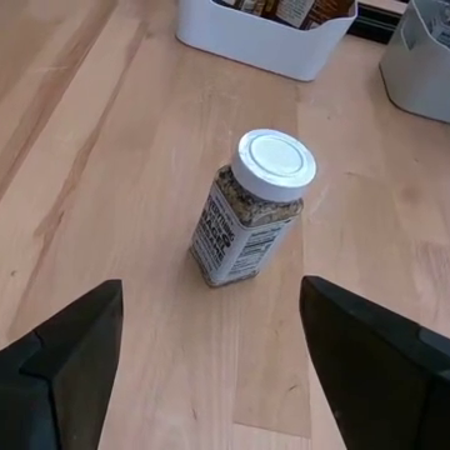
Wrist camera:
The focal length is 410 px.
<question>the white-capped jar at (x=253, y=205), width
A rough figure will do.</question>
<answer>5 cm or so.</answer>
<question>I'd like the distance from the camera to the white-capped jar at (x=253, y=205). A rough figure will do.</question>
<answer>Close to 22 cm.</answer>
